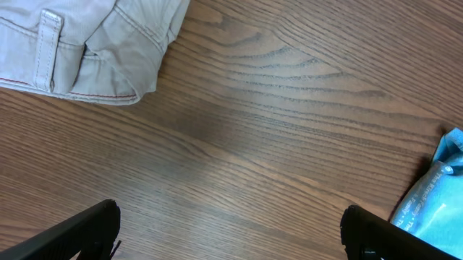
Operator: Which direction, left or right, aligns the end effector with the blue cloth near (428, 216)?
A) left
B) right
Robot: B
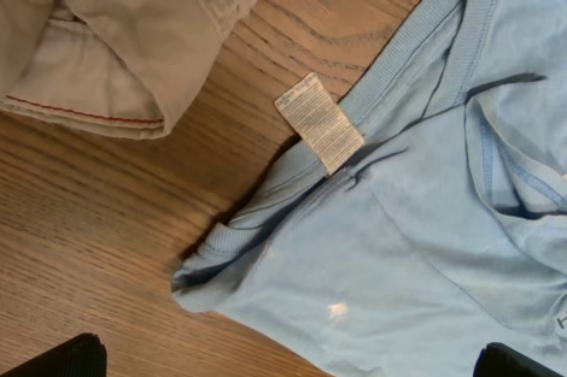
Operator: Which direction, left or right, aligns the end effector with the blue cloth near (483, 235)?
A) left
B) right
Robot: B
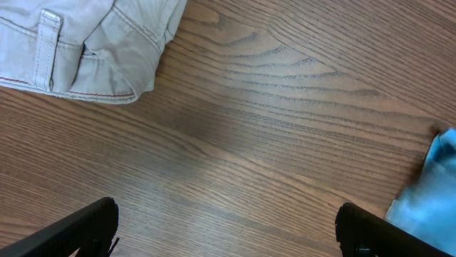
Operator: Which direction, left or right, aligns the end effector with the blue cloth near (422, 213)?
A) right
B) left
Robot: A
